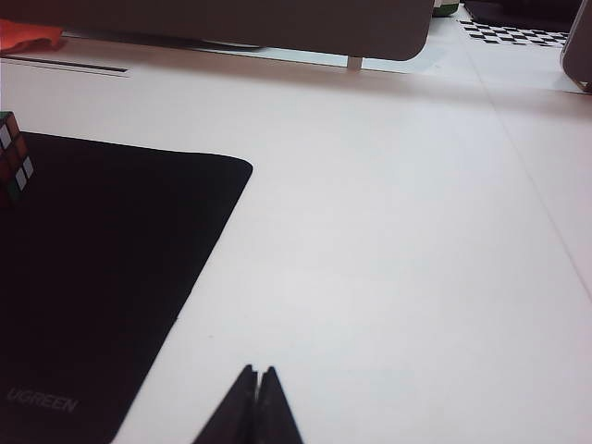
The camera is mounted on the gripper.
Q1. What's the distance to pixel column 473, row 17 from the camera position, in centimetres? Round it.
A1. approx. 106 cm

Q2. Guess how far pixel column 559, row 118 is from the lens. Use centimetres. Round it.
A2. approx. 56 cm

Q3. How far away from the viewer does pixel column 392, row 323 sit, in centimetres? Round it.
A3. approx. 26 cm

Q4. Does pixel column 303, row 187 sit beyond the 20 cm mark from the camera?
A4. yes

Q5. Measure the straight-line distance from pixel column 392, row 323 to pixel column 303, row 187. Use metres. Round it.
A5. approx. 0.16 m

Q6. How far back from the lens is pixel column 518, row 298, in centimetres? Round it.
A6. approx. 29 cm

